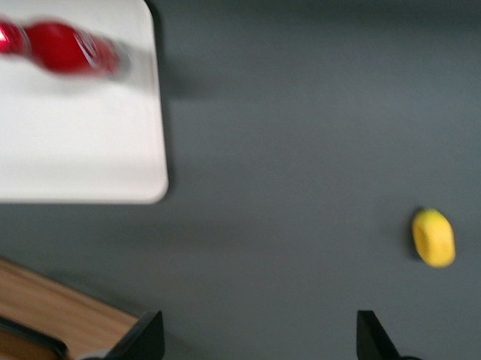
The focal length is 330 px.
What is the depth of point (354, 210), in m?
0.48
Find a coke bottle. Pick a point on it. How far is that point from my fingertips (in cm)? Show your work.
Where the fingertips would meet: at (256, 317), depth ≈ 15.5 cm
Coke bottle: at (63, 48), depth ≈ 29.5 cm
Forward = object depth - fingertip depth = 29.5 - 15.5 = 14.0 cm
Right of the fingertips ≈ -18.4 cm
Down from the fingertips ≈ -19.5 cm
Distance = sqrt(forward^2 + right^2 + down^2) = sqrt(14.0^2 + (-18.4)^2 + (-19.5)^2) = 30.2 cm
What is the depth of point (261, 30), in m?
0.41
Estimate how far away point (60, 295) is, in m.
0.49
